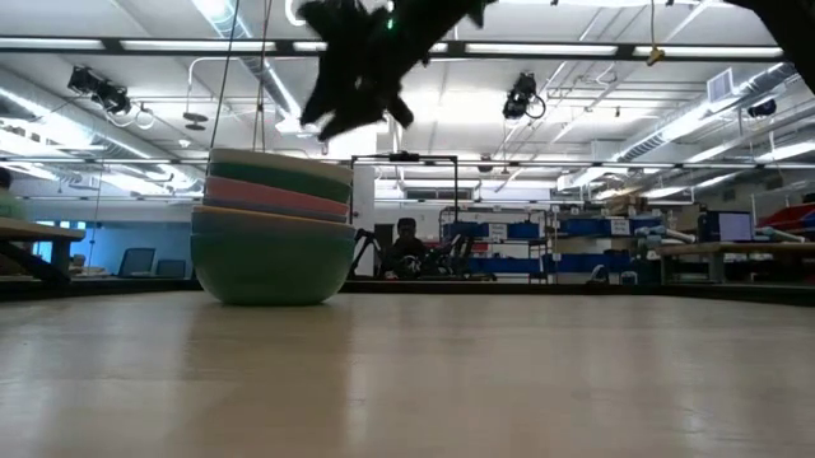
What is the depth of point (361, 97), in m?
0.47
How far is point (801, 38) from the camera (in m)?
0.38
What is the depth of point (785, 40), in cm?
39.8
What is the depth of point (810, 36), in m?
0.38
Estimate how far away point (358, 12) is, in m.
0.43
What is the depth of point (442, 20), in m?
0.41
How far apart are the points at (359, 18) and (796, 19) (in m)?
0.41
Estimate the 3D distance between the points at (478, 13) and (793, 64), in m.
0.31
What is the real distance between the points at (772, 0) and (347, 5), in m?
0.41
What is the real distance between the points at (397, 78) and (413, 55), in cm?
2.7
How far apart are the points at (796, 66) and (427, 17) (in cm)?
36.0
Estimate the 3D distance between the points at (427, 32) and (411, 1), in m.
0.03
